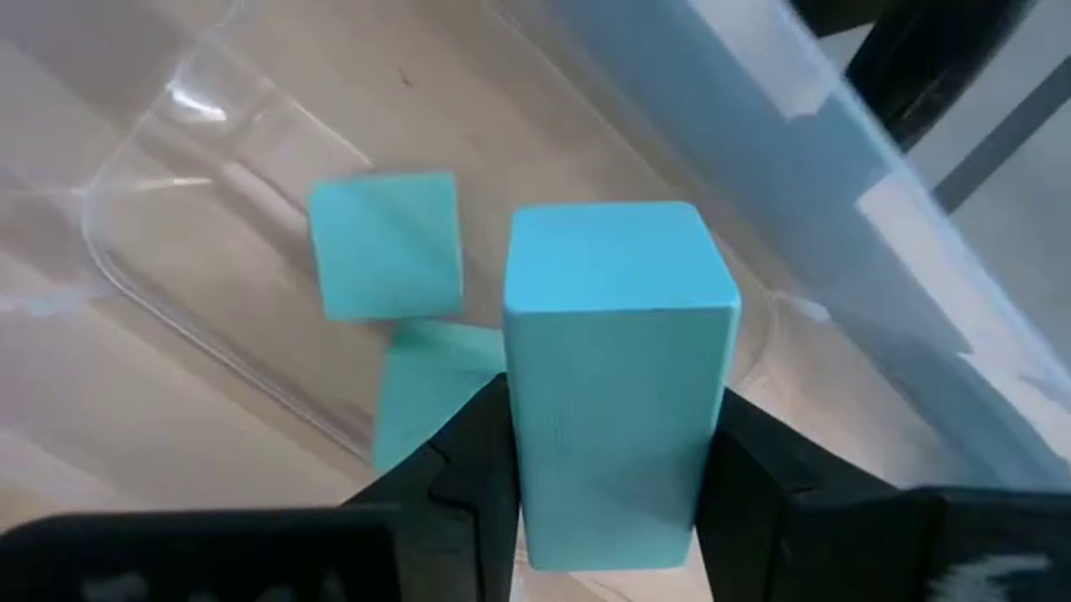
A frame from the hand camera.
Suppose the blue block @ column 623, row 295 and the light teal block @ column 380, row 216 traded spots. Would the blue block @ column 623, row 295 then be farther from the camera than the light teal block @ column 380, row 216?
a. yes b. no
a. yes
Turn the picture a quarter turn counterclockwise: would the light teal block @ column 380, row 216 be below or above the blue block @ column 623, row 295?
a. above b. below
b. below
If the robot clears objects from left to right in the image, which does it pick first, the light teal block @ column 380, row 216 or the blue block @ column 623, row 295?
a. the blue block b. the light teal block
b. the light teal block
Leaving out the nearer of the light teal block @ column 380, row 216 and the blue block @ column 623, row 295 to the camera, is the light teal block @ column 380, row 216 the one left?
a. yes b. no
a. yes
